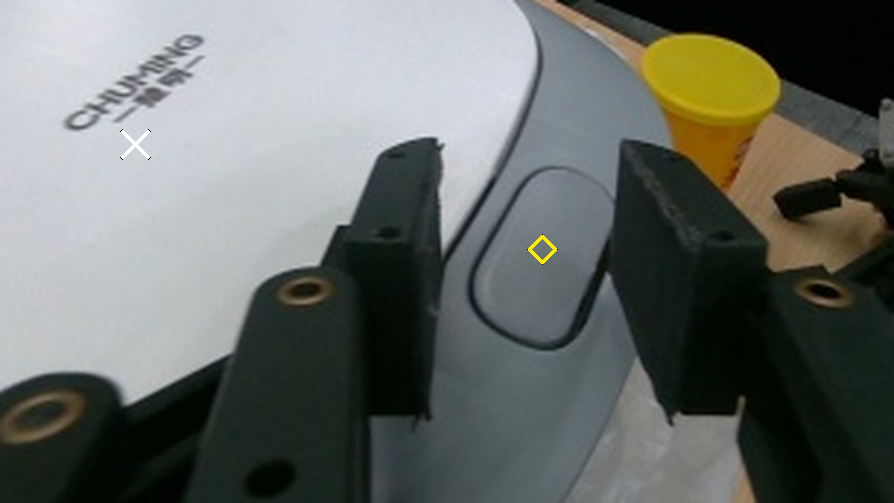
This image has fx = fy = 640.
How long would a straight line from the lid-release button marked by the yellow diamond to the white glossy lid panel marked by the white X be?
about 8.5 centimeters
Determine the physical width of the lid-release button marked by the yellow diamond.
about 2.0 centimeters
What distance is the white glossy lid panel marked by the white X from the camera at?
about 12.8 centimeters
